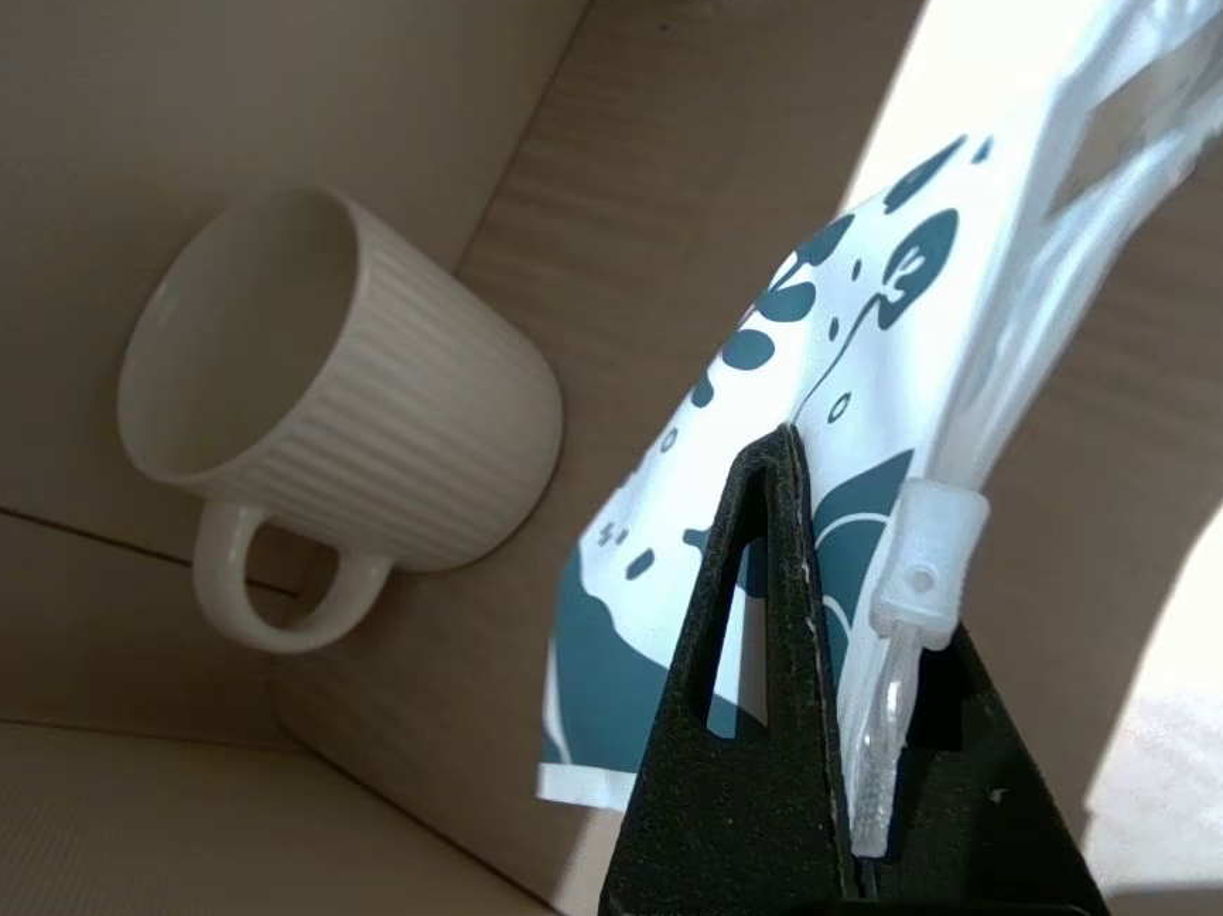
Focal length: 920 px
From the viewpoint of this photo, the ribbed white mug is 8.9 in away.
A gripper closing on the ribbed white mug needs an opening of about 3.8 in.
